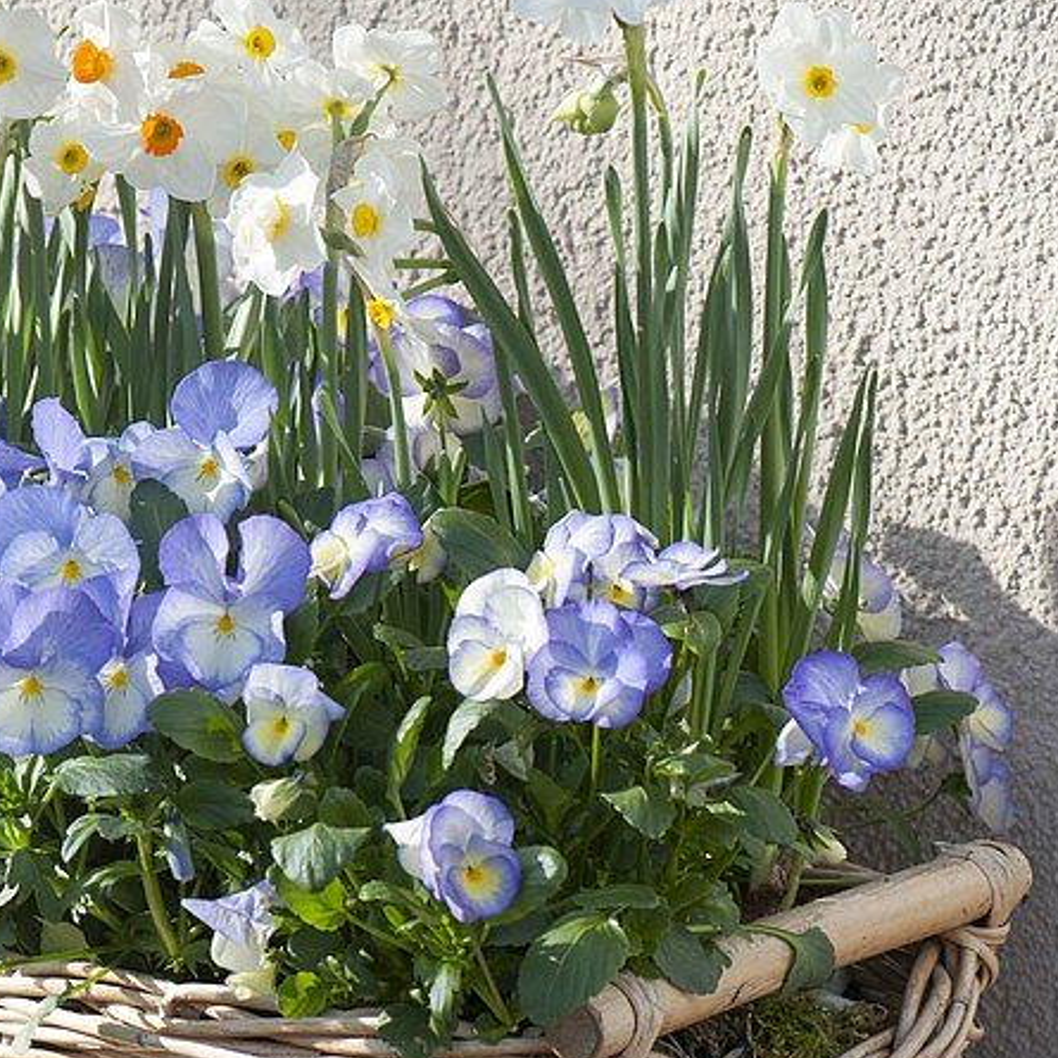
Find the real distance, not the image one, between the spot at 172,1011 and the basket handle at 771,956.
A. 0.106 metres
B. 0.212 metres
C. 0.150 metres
C. 0.150 metres
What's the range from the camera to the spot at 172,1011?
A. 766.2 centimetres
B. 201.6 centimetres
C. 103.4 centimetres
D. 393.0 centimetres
C. 103.4 centimetres
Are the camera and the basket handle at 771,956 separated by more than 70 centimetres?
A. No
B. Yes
B. Yes
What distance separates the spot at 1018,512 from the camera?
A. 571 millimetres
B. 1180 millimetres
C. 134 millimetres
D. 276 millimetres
B. 1180 millimetres
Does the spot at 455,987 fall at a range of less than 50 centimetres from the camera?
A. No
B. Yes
A. No
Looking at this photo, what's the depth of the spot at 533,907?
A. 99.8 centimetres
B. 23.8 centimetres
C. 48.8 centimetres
A. 99.8 centimetres
